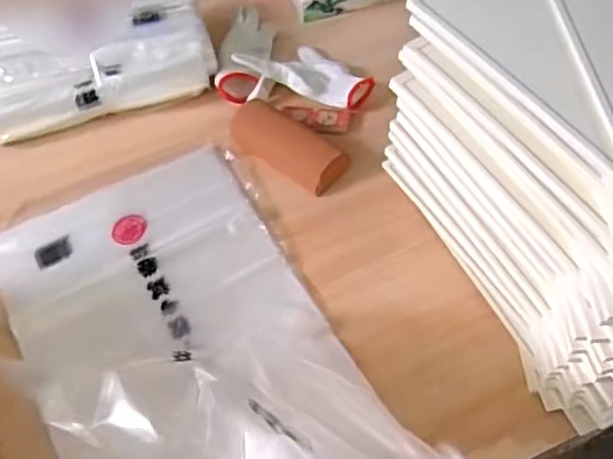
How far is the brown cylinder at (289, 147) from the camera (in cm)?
83.5
